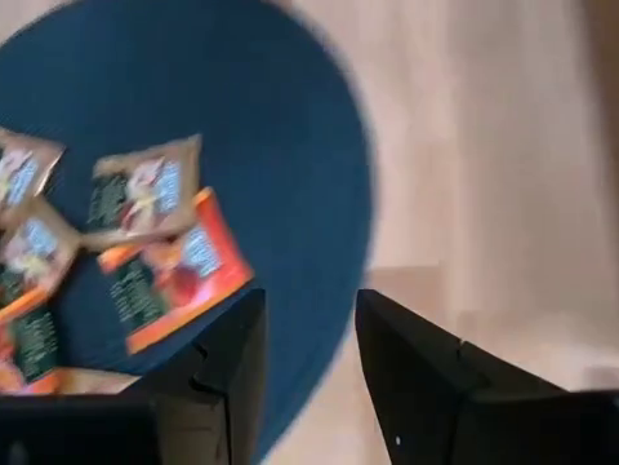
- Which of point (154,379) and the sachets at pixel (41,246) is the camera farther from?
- Given point (154,379) and the sachets at pixel (41,246), the farther one from the lens is the sachets at pixel (41,246).
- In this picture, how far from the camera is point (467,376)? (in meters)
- The estimated depth of point (467,376) from the camera is 0.064 meters.
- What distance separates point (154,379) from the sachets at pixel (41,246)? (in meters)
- The distance separating point (154,379) and the sachets at pixel (41,246) is roughly 0.241 meters.
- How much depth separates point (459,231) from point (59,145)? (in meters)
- From the camera, point (59,145) is more distant than point (459,231) by 0.070 meters.
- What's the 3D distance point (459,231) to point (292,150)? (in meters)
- In the real scene, point (459,231) and point (292,150) are separated by 0.101 meters, point to point.
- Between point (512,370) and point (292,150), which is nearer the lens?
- Between point (292,150) and point (512,370), the one closer to the camera is point (512,370).
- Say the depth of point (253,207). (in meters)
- The depth of point (253,207) is 0.236 meters.
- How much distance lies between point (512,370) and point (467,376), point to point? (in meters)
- Between point (512,370) and point (467,376), the distance is 0.008 meters.
